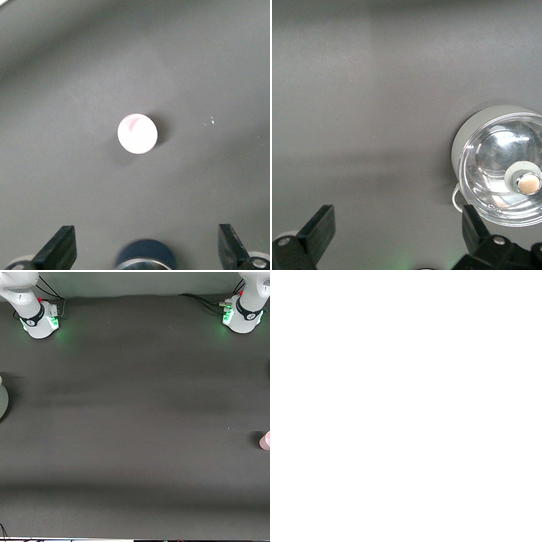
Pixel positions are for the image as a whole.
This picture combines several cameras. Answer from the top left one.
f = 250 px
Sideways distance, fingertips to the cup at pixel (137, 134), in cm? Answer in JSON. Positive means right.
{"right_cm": -4.7}
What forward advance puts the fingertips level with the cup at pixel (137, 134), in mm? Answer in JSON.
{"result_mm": 379}
